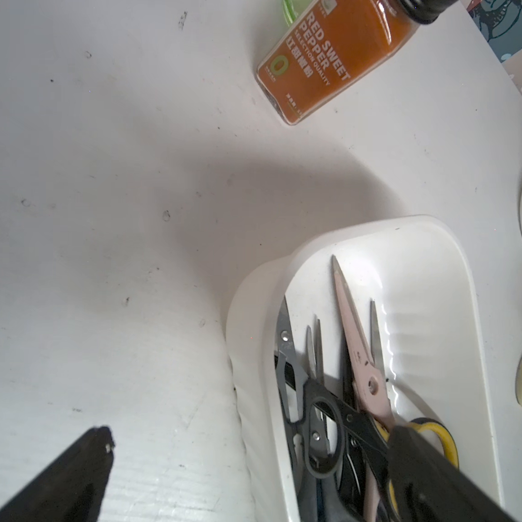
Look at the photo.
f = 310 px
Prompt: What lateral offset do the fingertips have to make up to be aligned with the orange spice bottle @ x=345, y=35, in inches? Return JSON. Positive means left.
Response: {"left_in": -1.8}

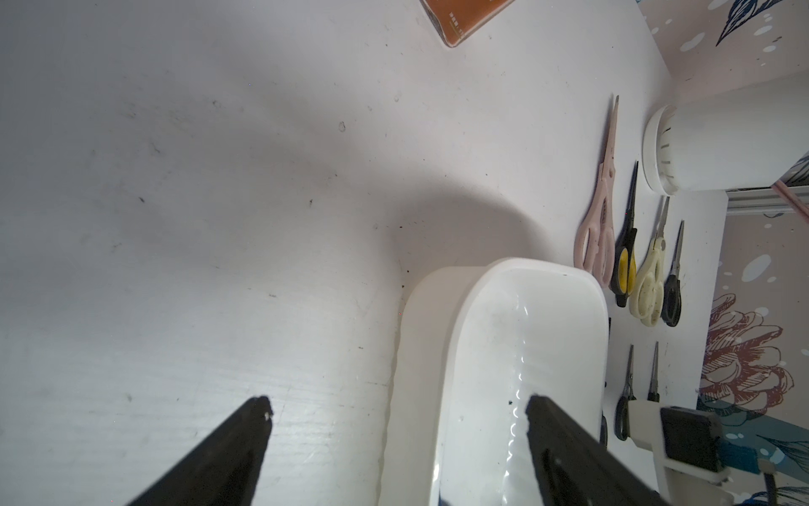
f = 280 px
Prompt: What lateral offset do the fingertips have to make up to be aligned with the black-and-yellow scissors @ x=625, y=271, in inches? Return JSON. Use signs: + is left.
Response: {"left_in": -11.1}

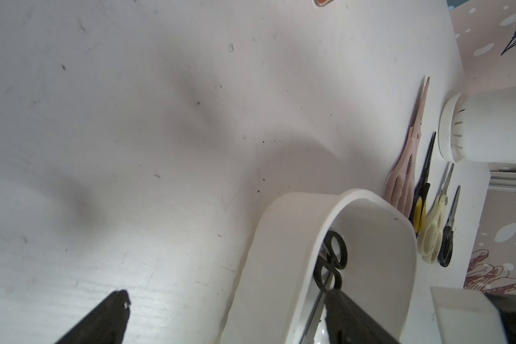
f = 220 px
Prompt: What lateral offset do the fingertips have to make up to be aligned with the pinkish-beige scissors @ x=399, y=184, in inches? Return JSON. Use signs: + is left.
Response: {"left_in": -9.6}

